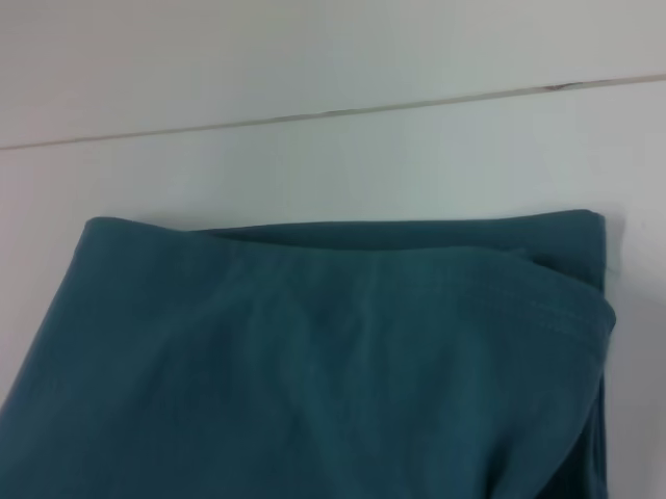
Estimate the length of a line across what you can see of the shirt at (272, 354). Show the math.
Real size ~ 23.4 cm
Opposite edges: (28, 354), (606, 354)
Size in pixels = 606 - 28 = 578 px
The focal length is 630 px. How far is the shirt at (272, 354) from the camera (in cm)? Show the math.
Depth = focal length * real size / size in pixels = 630 * 23.4 / 578 = 25.5 cm
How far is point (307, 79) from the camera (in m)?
0.349
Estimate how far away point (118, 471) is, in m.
0.231
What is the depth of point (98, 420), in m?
0.244
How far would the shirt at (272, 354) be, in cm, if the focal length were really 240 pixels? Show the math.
Depth = focal length * real size / size in pixels = 240 * 23.4 / 578 = 9.7 cm
